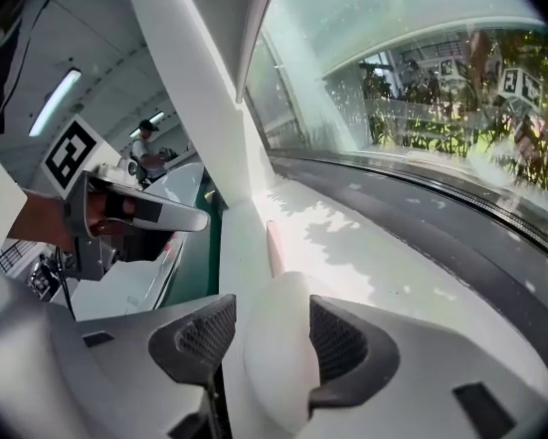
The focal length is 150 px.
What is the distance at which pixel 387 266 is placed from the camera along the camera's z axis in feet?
0.525

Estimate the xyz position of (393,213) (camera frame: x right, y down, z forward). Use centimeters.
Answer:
(16.7, -0.9, 18.0)

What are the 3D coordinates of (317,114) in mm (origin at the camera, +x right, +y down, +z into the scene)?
(185, -435, 544)

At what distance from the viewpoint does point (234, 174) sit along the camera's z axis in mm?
502

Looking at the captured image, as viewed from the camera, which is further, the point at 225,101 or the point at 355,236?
the point at 225,101

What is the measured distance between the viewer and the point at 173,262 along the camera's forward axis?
17.8cm

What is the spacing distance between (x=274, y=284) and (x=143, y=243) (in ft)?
0.587

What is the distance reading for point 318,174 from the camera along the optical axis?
1.180 feet

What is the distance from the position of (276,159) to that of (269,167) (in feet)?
0.764

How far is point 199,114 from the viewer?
1.278ft

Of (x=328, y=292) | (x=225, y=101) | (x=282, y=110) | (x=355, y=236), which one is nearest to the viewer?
(x=328, y=292)

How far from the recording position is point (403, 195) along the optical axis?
0.177m

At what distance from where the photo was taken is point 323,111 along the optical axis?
1.654 ft

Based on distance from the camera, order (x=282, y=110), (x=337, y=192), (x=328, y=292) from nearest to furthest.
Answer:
(x=328, y=292) < (x=337, y=192) < (x=282, y=110)

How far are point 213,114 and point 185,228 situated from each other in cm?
44.2

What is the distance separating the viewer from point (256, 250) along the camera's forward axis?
29.0cm

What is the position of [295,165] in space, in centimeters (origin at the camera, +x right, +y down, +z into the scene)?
(7.7, -18.8, 50.6)

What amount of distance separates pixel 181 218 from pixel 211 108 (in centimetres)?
44.6

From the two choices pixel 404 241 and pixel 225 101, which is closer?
pixel 404 241

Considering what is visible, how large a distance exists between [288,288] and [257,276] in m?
0.064

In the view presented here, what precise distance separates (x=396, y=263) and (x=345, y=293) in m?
0.077

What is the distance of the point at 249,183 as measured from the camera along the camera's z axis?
0.530 metres
